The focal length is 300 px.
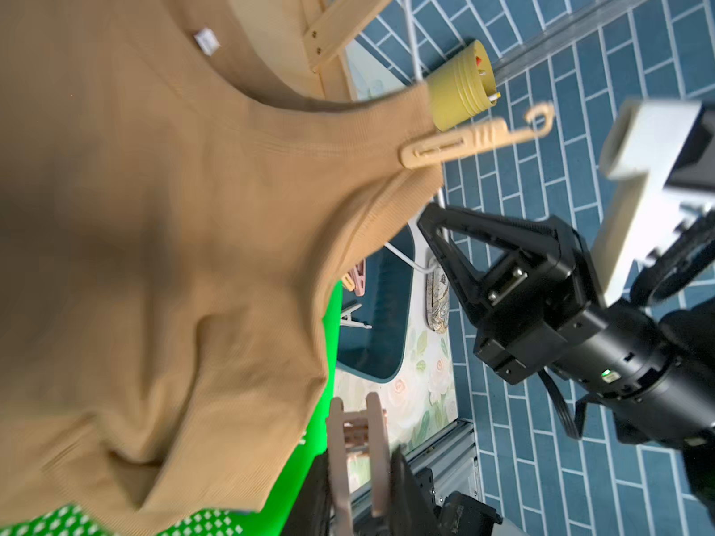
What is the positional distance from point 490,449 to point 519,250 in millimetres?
680

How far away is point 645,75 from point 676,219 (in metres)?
0.623

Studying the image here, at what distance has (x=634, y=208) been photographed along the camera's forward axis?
0.137 metres

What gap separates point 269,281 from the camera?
181 millimetres

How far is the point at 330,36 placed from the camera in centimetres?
43.5

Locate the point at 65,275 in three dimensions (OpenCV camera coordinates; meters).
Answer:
(-0.137, 0.004, 0.142)

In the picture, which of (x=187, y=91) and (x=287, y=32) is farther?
(x=287, y=32)

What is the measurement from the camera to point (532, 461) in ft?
2.022

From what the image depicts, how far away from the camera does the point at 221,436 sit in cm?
15.8

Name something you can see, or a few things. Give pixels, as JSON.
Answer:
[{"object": "pale pink clothespin", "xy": [357, 445]}]

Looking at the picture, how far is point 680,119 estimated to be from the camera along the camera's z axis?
0.125 metres

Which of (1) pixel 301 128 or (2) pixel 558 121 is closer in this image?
(1) pixel 301 128

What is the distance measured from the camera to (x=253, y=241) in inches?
7.04

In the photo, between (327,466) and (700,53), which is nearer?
(327,466)

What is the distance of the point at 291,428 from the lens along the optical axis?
0.569 ft

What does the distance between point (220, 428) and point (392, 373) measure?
10.94 inches

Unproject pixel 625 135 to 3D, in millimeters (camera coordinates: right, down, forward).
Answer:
(121, -56, 140)

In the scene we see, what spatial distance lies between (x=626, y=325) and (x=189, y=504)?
25.1cm
